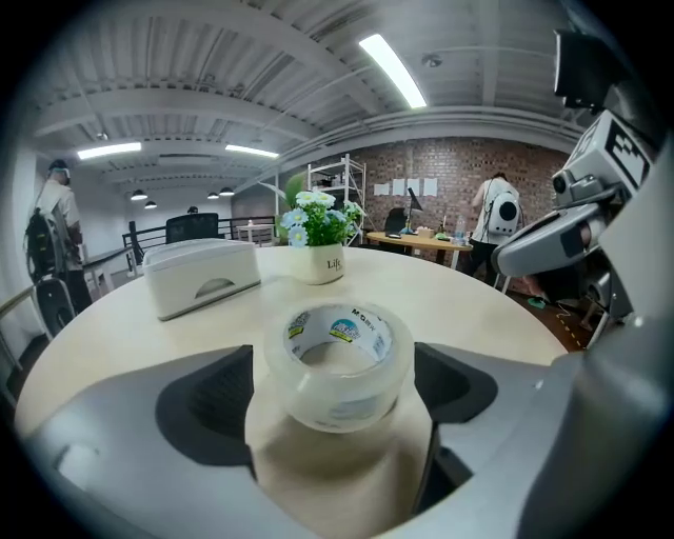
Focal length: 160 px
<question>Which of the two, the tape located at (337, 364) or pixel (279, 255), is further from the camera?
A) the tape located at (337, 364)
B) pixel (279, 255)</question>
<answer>B) pixel (279, 255)</answer>
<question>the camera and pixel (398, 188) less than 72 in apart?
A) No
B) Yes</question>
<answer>A) No</answer>
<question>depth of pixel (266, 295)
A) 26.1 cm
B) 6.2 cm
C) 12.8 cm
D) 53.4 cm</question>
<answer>A) 26.1 cm</answer>
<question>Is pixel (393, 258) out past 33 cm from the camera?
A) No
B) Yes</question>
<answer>B) Yes</answer>
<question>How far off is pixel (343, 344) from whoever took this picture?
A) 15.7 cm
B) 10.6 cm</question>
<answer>A) 15.7 cm</answer>
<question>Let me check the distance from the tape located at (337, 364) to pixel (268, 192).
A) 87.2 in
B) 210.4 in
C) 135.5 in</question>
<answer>B) 210.4 in</answer>
